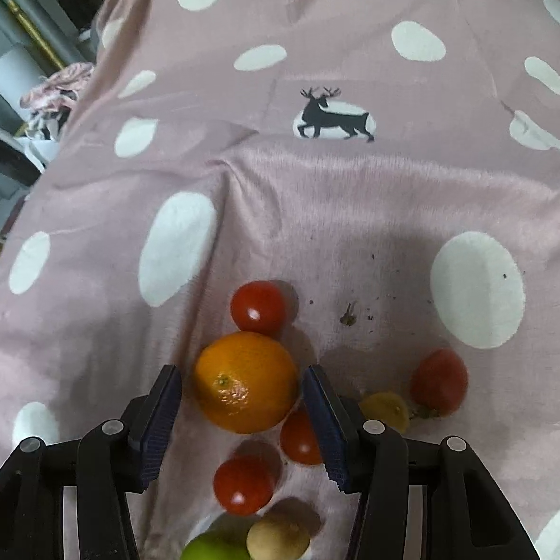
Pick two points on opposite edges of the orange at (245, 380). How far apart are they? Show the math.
Actual size ≈ 4.3 cm
Endpoints: (245, 331), (245, 434)
Size in pixels = 434 - 331 = 103 px
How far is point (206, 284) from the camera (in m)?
0.15
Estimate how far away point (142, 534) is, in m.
0.10
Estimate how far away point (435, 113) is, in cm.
17.3
